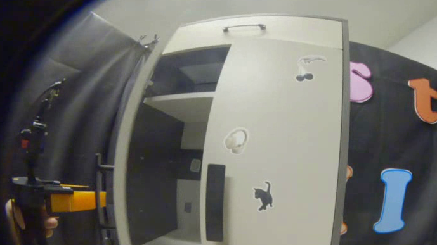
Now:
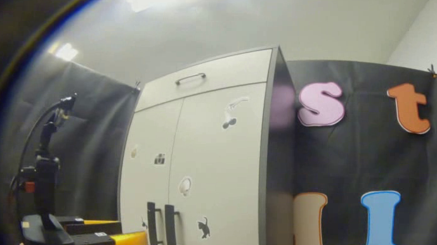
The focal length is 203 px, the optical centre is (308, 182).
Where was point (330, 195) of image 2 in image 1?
[354, 169]
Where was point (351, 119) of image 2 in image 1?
[377, 100]
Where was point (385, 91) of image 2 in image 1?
[406, 81]
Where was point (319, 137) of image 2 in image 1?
hidden
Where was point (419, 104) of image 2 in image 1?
[432, 98]
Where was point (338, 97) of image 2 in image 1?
[367, 78]
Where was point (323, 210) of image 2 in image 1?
[347, 182]
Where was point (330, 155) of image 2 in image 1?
[356, 131]
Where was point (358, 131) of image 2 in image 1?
[382, 112]
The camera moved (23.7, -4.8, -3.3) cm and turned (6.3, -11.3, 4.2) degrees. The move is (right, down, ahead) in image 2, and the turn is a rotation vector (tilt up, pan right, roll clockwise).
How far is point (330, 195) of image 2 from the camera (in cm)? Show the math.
In image 1: (354, 169)
Lens distortion: small
Without the rotation = (354, 169) rotated by (-6.3, 11.3, -4.2) degrees = (398, 186)
Shift in x = 398 − 330 = 68 px
Pixels from centre = 398 − 308 = 90 px
Depth = (focal length × move right − pixels from centre × move ahead) ÷ shift = (203 × 23.7 − 90 × (-3.3)) ÷ 68 = (4811.1 − (-297)) ÷ 68 = 5108.1 ÷ 68 = 75.1 cm
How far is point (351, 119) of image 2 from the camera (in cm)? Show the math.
In image 1: (377, 100)
Lens distortion: too large to triangulate
Depth by eye ≈ 76.5 cm
